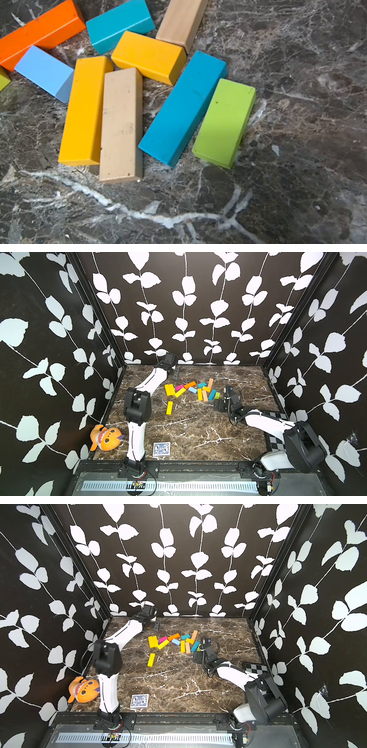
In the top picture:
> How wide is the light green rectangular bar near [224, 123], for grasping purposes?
Somewhere near 3.2 centimetres.
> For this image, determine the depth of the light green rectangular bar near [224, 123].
Somewhere near 18.3 centimetres.
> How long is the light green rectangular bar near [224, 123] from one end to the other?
About 6.2 centimetres, I think.
